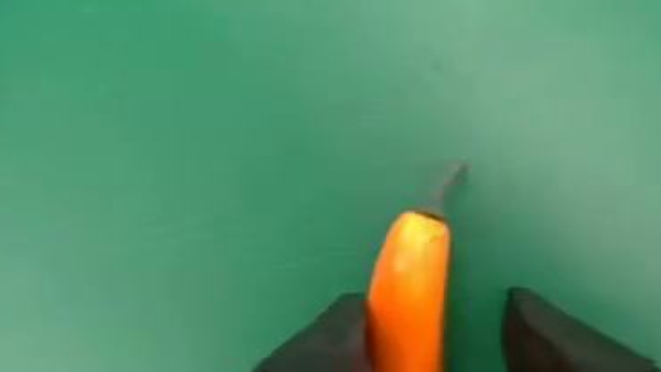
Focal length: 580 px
Prompt: Camera-to-point at (595,142) range? Measure in centimetres. Tell me briefly.
Response: 10.8 centimetres or so.

Prompt: From this vantage point, how far off is the orange chilli located at (412,347)? Measure in centimetres. Tell me briefly.
Response: Estimated at 9.7 centimetres.

Prompt: Distance, the point at (4,87) to the orange chilli located at (412,347)? Measure in centimetres. Tell me briefly.
Response: Around 11.7 centimetres, point to point.

Prompt: Who's farther from the camera here, the point at (255,283) or the point at (410,272)? Answer in a sentence.
Response: The point at (255,283) lies farther out.

